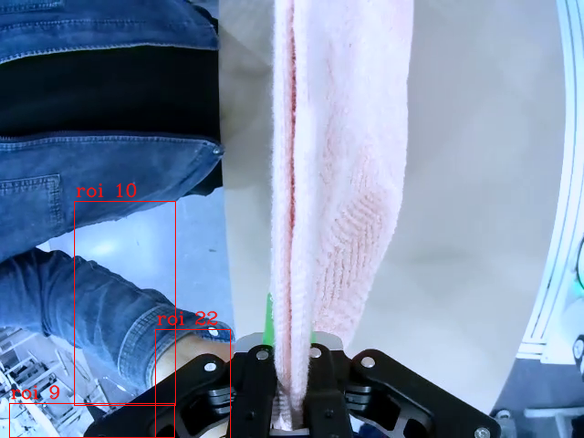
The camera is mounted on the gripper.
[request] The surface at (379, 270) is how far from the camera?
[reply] Estimated at 21.8 in.
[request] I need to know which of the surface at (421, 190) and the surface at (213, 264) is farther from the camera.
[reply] It's the surface at (213, 264).
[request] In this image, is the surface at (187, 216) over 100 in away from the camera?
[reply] No
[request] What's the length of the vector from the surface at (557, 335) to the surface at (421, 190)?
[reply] Best guess: 20.8 in.
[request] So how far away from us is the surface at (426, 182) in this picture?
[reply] That's 19.1 in.
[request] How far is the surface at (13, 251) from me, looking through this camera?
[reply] Roughly 11.9 in from the viewpoint.
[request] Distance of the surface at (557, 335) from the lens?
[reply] It's 22.2 in away.
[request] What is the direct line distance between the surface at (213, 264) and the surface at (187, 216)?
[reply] About 12.2 in.
